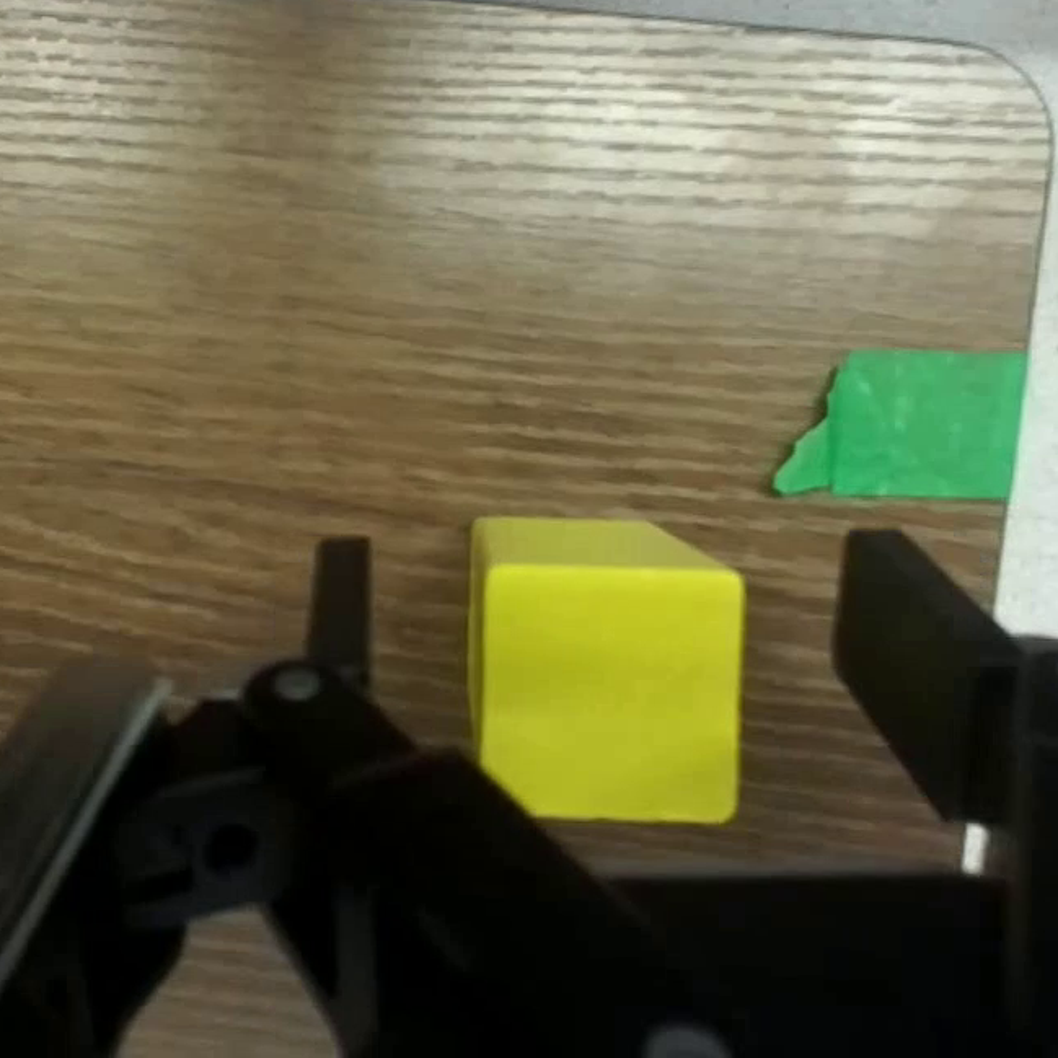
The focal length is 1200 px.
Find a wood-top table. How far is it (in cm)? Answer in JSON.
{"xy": [13, 290], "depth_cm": 20.5}
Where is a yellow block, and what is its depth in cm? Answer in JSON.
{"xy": [612, 693], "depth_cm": 15.2}
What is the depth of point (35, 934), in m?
0.087
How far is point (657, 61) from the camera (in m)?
0.198
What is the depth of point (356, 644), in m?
0.132
